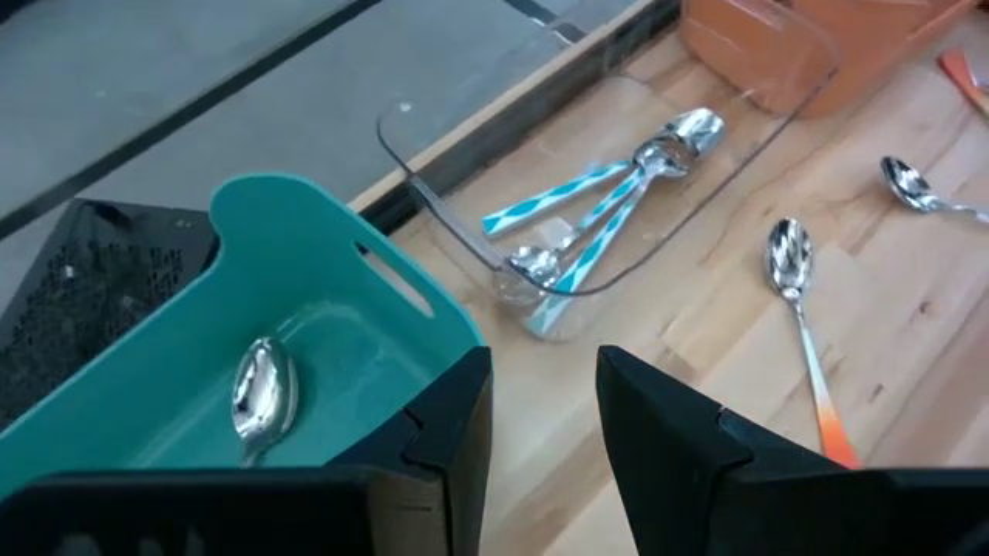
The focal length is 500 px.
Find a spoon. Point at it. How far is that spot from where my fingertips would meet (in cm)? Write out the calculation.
Where the fingertips would meet: pixel (545, 371), depth ~ 11.0 cm
Spoon: pixel (266, 385), depth ~ 30.0 cm
Ahead = object depth - fingertip depth = 30.0 - 11.0 = 19.0 cm
Right of the fingertips ~ -15.0 cm
Down from the fingertips ~ 4.2 cm
Distance = sqrt(ahead**2 + right**2 + down**2) = sqrt(19.0**2 + (-15.0)**2 + 4.2**2) = 24.6 cm
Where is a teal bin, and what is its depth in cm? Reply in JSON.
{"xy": [294, 286], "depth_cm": 32.0}
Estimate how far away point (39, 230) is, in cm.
137.5
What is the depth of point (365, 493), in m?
0.035
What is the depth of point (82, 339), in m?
0.631
